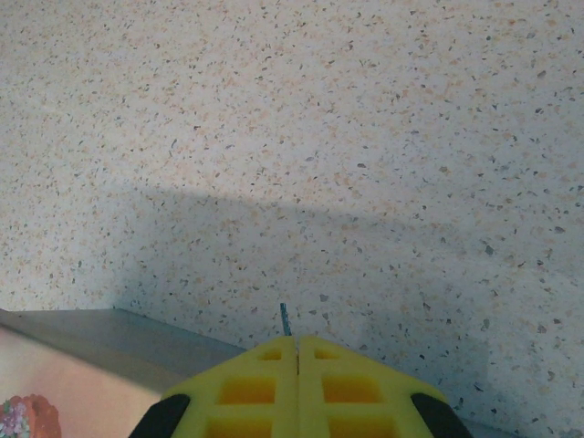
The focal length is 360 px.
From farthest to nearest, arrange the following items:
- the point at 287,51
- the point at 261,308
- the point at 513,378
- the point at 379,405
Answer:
the point at 287,51
the point at 261,308
the point at 513,378
the point at 379,405

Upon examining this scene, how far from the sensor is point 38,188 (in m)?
0.269

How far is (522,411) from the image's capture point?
14.0 cm

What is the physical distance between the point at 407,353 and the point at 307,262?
0.063m

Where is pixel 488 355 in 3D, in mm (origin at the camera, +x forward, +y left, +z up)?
(148, -82, -56)

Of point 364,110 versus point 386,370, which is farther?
point 364,110

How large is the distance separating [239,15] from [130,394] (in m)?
0.229

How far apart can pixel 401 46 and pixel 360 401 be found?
18.1cm

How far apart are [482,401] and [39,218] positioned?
0.983 ft

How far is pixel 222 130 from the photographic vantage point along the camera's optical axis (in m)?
0.220

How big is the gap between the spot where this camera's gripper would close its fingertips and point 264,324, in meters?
0.095

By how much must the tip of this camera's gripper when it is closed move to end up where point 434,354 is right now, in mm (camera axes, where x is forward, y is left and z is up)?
(62, -60, -23)

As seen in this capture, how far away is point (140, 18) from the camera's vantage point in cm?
26.9

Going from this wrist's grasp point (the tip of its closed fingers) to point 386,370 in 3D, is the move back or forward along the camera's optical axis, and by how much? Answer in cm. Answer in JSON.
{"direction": "back", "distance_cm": 2.0}

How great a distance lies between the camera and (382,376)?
0.069 m

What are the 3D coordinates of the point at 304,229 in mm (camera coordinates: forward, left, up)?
(188, -6, -4)

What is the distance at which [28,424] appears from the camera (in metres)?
0.115

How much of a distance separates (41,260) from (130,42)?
17.3 cm

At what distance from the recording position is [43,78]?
0.969ft

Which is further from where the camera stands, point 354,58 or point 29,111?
point 29,111

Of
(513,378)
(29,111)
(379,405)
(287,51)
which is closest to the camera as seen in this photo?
(379,405)

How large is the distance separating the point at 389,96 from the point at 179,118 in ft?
0.440

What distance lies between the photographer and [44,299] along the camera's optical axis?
0.797 feet

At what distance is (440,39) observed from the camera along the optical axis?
0.601 feet

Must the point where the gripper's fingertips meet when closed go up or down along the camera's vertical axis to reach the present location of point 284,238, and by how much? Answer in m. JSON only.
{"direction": "up", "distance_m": 0.026}

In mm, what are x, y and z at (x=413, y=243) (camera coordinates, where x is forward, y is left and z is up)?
(168, -57, -10)
